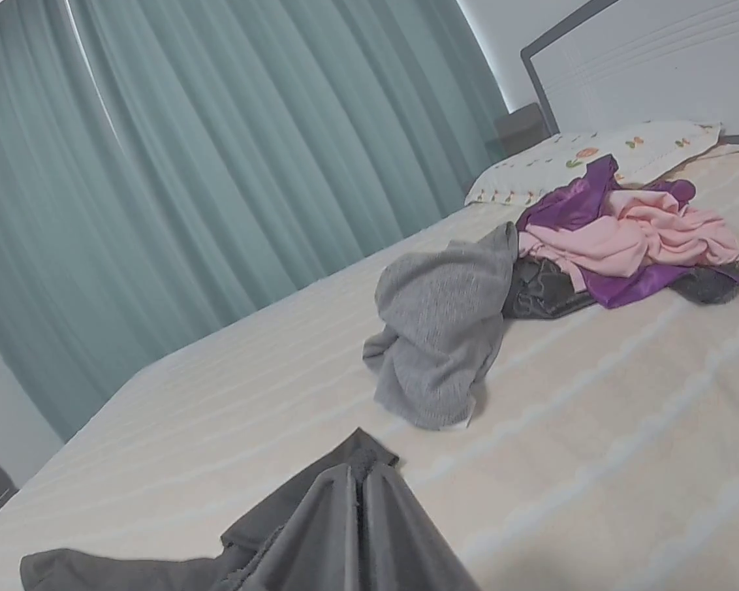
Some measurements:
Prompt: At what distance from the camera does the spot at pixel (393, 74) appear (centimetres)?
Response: 135.5 cm.

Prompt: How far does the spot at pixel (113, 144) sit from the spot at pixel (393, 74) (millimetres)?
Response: roughly 1370 mm

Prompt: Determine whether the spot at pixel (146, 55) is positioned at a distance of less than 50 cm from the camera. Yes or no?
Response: No.

